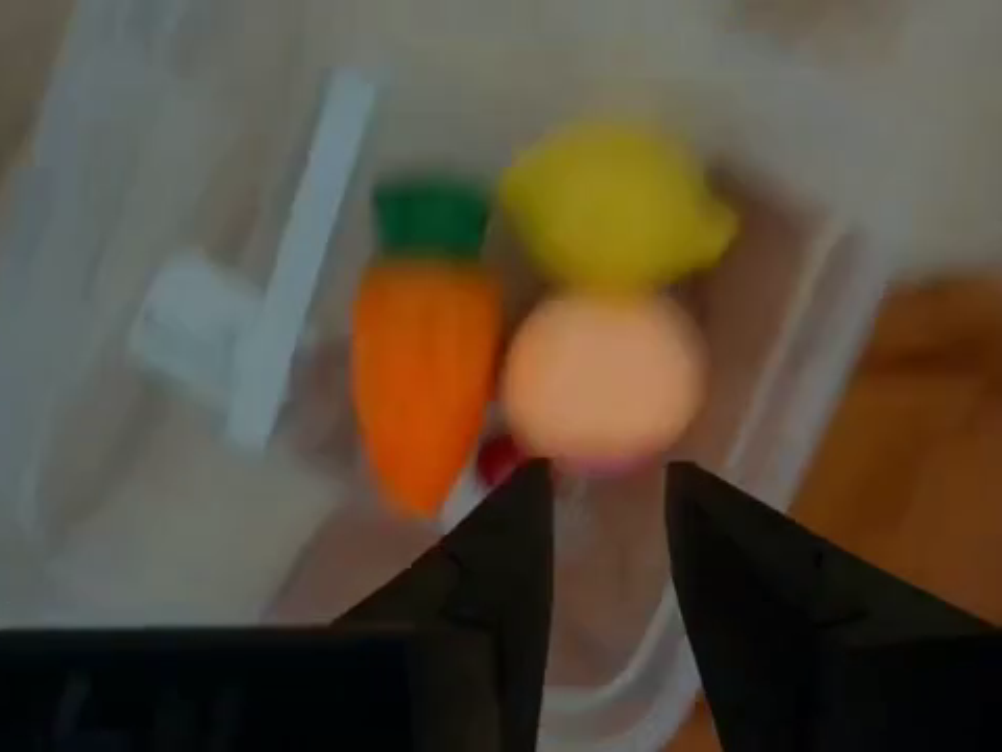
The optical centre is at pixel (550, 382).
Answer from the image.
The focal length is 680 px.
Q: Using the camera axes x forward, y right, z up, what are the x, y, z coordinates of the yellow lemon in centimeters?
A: (16.7, 1.6, 4.4)
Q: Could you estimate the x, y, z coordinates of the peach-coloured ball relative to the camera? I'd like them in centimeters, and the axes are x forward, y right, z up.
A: (17.2, 1.4, 0.1)
